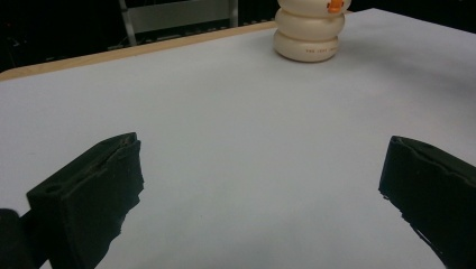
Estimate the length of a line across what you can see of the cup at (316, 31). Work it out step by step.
Physical size ≈ 9.5 cm
Endpoints: (275, 31), (340, 31)
Size in pixels = 340 − 275 = 65 px
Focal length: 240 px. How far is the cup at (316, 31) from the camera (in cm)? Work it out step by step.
Distance from the camera = focal length × physical size / size in pixels = 240 × 9.5 / 65 = 35.1 cm
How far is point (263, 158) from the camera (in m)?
0.22
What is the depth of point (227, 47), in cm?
41.7
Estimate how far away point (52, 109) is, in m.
0.28
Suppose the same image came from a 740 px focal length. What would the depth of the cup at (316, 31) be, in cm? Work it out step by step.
Distance from the camera = focal length × physical size / size in pixels = 740 × 9.5 / 65 = 108.2 cm
